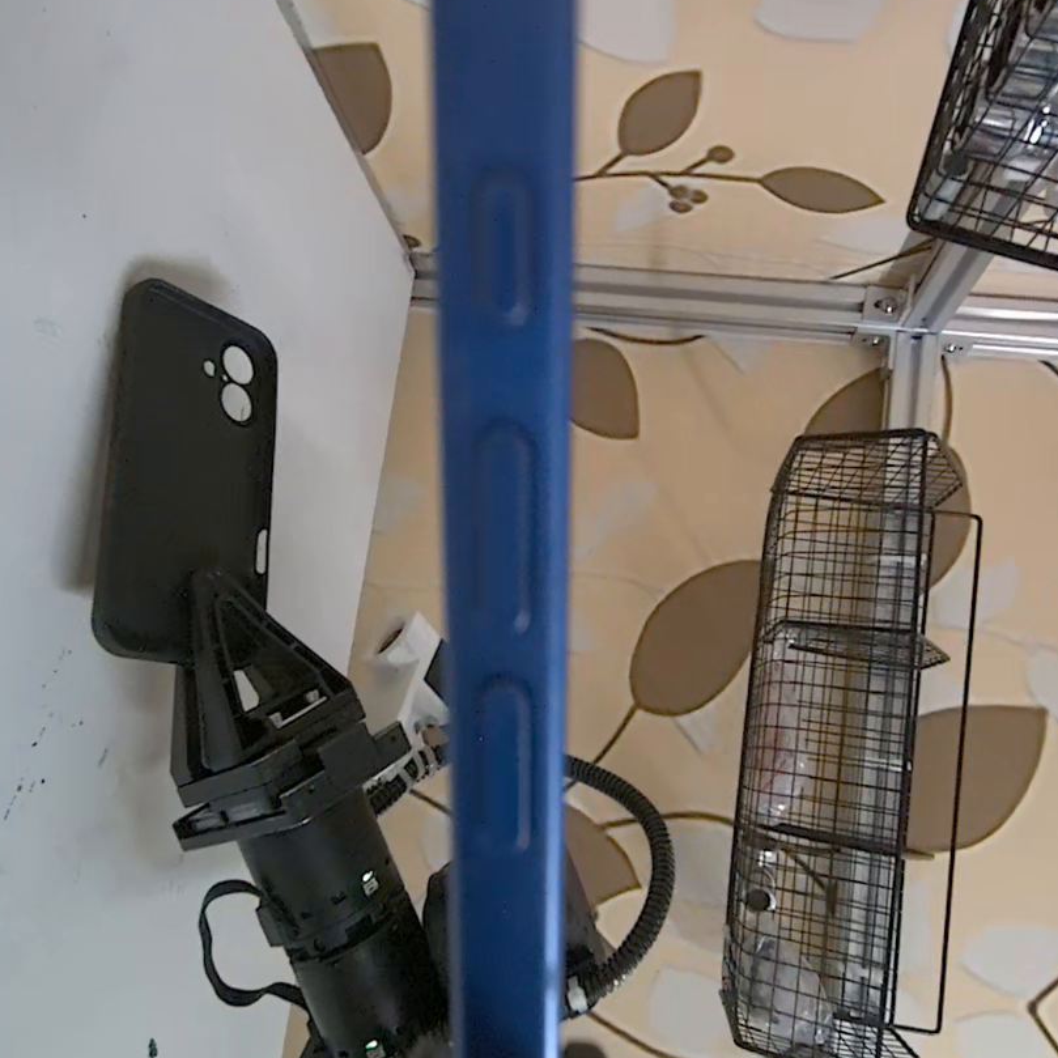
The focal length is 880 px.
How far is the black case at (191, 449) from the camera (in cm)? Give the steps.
Actual span ≈ 15.7 cm
Edges: (173, 662), (204, 303)
Span in pixels = √((204 − 173)² + (662 − 303)²) = 360 px
Distance = focal length × actual span / span in pixels = 880 × 15.7 / 360 = 38.4 cm
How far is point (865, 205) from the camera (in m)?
0.60
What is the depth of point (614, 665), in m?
0.72
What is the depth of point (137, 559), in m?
0.37
